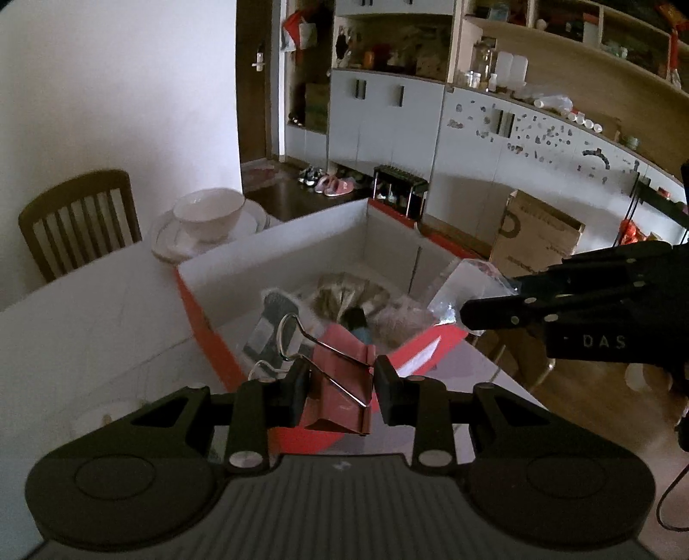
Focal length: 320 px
**Question:** Quick one: depth of the red binder clip at (340, 379) in cm? Digits only.
**Answer:** 15.1

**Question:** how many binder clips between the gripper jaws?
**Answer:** One

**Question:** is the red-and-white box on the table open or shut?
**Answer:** Open

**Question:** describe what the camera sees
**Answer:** A black gripper holds a red binder clip in front of a red-and-white box with several items in it on a white table, with a wooden chair, white cabinets and shoes on the floor behind.

**Question:** Which sits in front relative to the camera, the red box at (203, 319) or the cardboard box at (533, 237)?
**Answer:** red box

